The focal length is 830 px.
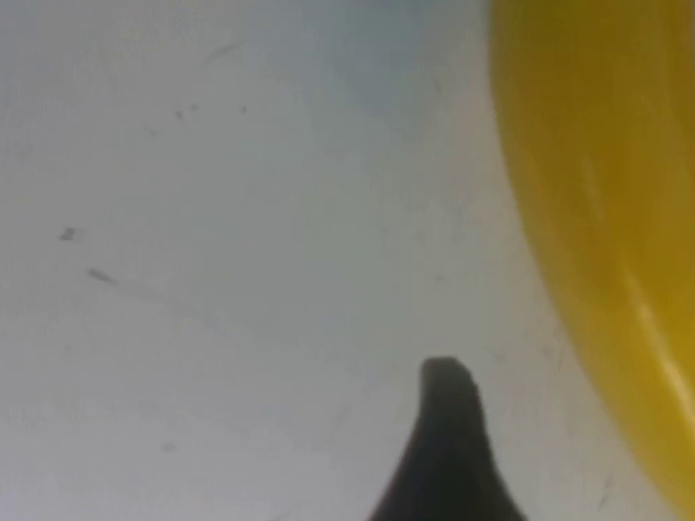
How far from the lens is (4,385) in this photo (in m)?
0.189

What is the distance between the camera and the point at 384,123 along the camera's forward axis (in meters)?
0.191

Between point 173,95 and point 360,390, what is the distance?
0.080m

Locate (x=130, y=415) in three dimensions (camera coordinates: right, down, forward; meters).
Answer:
(-0.050, 0.036, 0.190)

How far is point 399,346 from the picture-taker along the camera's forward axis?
0.193 meters

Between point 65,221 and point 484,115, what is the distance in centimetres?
9.8

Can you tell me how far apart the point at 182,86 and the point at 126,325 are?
56 millimetres

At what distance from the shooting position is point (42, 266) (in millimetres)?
188

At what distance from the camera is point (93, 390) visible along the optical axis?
19.0 cm

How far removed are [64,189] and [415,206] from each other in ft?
0.262

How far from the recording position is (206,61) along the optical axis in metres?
0.187

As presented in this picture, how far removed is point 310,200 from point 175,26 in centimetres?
4.9

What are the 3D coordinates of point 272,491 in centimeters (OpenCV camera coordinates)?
(-1.8, 5.4, 19.5)

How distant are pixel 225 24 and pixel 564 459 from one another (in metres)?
0.128

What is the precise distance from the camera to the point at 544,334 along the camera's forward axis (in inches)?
7.67

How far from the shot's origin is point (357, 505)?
7.66 inches

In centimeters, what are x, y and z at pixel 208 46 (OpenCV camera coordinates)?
(-3.1, -4.8, 18.7)

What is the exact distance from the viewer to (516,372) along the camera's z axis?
0.194 meters
